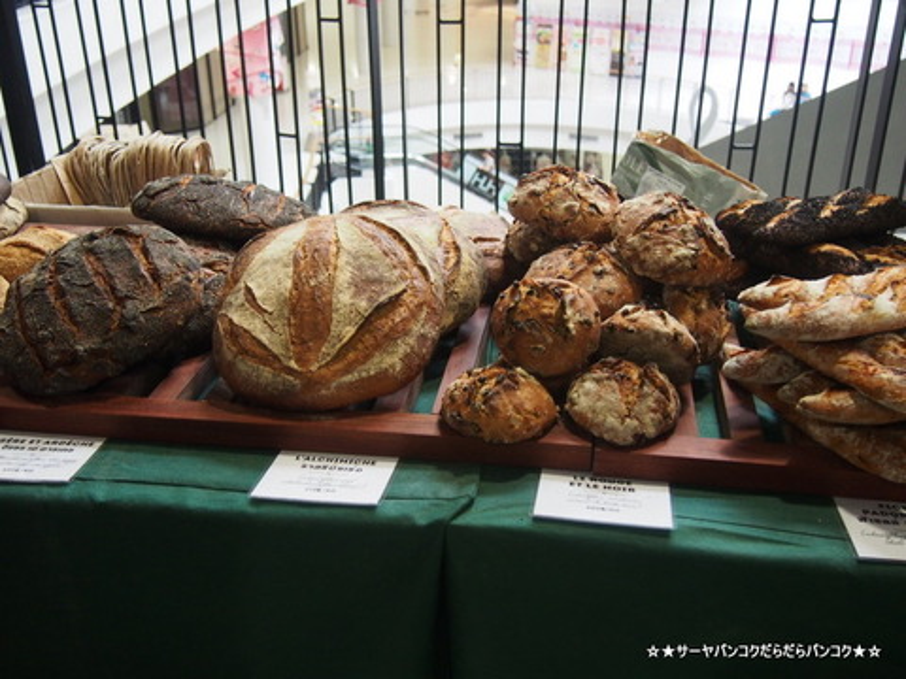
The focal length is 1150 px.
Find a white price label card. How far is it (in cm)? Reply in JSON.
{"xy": [325, 478], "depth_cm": 119.4}
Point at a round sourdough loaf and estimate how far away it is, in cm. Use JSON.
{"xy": [327, 314], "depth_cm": 122.3}
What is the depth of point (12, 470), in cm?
121.4
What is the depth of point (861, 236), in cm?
133.7
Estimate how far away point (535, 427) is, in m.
1.174
